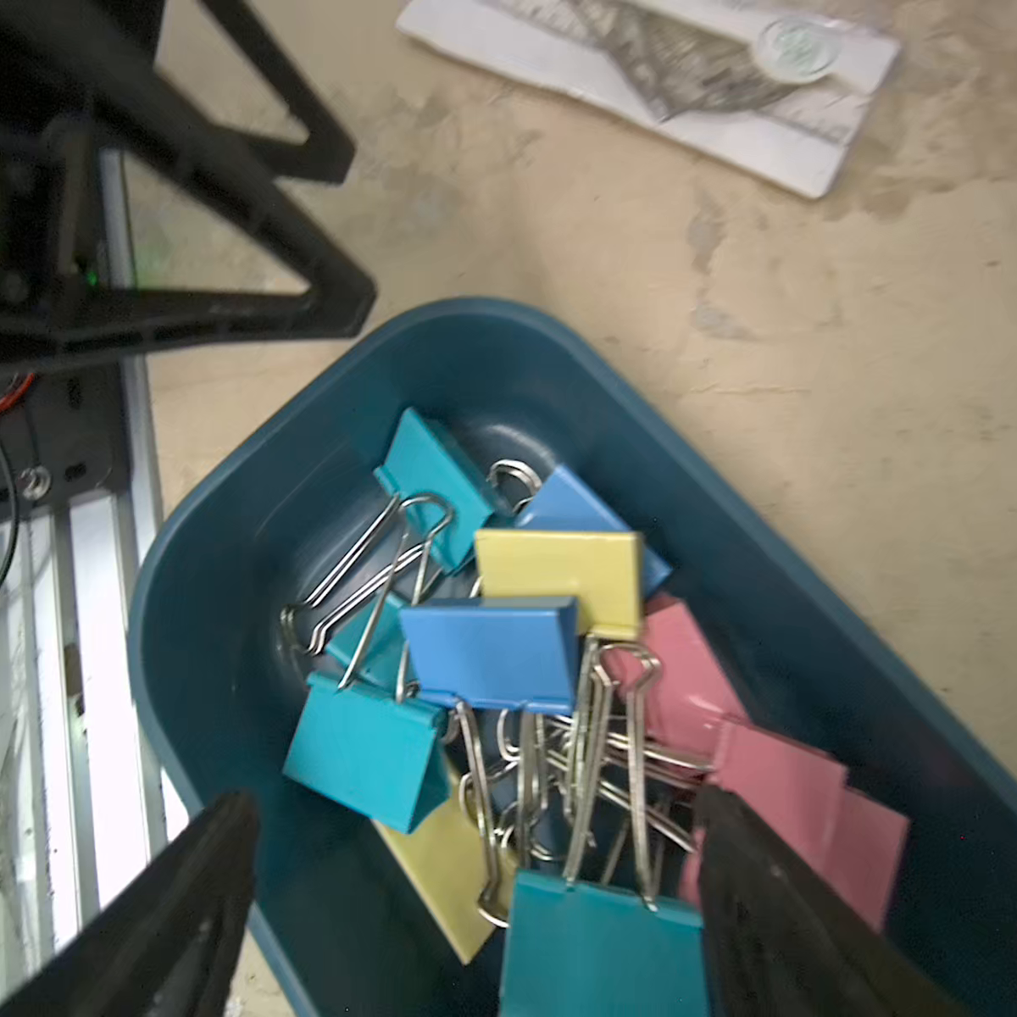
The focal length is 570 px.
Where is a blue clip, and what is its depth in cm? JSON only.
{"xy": [494, 651], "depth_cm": 16.9}
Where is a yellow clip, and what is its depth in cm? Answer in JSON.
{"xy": [533, 563], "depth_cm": 18.0}
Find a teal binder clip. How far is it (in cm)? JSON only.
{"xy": [426, 460], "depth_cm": 20.9}
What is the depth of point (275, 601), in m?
0.22
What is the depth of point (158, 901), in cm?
7.0
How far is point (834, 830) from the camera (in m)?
0.16
